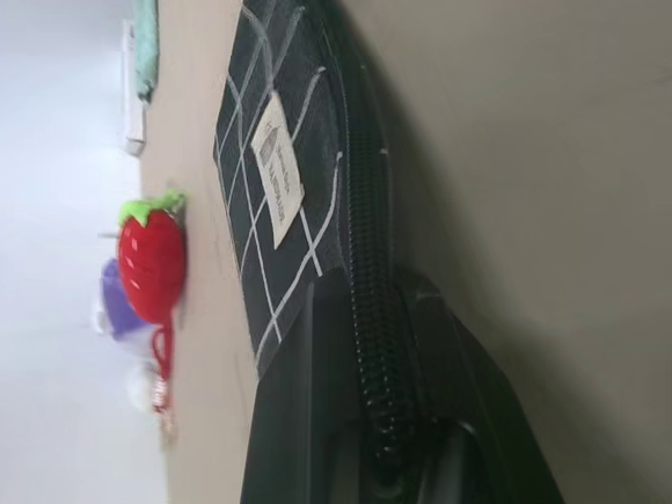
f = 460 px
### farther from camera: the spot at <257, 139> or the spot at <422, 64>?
That's the spot at <257, 139>.

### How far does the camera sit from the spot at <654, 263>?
Close to 7.3 centimetres.

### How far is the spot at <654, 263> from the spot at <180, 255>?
That's roughly 35.6 centimetres.

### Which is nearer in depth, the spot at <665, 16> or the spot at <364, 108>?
Closer: the spot at <665, 16>

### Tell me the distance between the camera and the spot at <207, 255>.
The spot at <207, 255> sits about 32.5 centimetres away.

